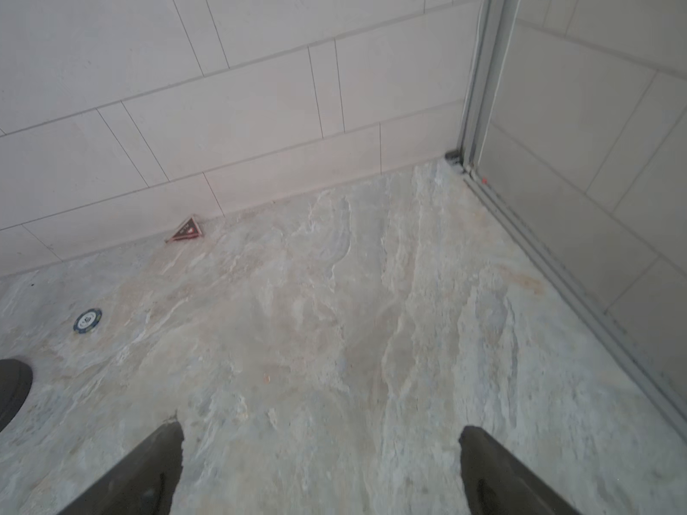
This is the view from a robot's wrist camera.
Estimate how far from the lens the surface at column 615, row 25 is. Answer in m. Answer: 0.297 m
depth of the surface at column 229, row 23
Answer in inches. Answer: 14.8 in
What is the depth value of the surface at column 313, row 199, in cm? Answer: 53.4 cm
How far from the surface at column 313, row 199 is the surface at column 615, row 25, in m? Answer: 0.397 m
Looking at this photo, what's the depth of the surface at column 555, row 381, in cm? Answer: 29.2 cm
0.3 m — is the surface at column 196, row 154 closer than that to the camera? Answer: nope
